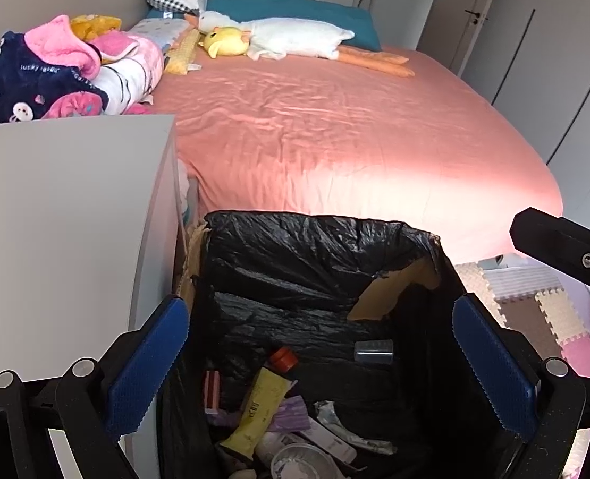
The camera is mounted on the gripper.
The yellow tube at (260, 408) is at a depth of 15.5 inches.
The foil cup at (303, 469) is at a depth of 14.0 inches.
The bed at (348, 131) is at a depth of 38.2 inches.
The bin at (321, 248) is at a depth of 16.7 inches.
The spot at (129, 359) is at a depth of 3.0 inches.
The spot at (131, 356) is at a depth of 3.0 inches.
